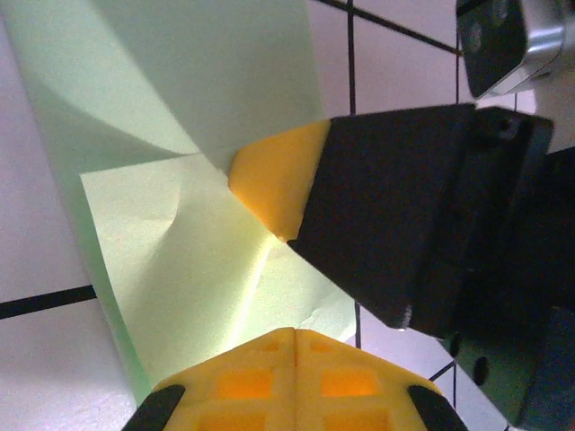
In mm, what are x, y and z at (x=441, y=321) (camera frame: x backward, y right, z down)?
(-86, 38, 25)

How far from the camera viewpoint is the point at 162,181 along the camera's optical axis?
0.11 metres

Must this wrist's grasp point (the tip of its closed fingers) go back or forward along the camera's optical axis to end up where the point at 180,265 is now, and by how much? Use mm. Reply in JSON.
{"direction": "forward", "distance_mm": 18}

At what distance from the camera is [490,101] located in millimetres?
253

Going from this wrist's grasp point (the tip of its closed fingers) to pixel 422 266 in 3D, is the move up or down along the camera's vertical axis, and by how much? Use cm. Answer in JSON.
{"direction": "up", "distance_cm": 2.3}

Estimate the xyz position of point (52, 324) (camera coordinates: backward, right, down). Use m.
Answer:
(-0.090, -0.060, 0.027)

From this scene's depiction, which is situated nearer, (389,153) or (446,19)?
(389,153)

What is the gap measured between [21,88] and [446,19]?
217 mm

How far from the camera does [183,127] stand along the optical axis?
0.359 feet

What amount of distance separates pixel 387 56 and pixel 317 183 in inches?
4.51

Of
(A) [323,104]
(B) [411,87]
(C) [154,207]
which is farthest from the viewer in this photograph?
(B) [411,87]

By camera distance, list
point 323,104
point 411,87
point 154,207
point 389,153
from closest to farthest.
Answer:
point 389,153 → point 154,207 → point 323,104 → point 411,87

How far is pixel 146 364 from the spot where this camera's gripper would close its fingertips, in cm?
4.6

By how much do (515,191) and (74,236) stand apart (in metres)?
0.11

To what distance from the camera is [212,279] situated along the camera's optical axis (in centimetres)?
11.9

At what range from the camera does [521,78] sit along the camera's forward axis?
117mm

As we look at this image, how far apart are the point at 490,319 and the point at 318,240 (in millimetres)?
43

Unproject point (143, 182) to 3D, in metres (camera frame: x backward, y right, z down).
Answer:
(-0.103, -0.041, -0.010)

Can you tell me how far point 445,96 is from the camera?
0.21 metres

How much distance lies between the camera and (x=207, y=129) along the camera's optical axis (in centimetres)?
11.5

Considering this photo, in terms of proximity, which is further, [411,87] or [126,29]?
[411,87]

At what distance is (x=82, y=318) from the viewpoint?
0.310ft

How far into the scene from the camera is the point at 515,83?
120 mm

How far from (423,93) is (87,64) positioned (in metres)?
0.17

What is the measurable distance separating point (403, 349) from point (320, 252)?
0.14 m

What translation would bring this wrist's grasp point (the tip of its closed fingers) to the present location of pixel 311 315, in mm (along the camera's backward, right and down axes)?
(-56, 9, 7)
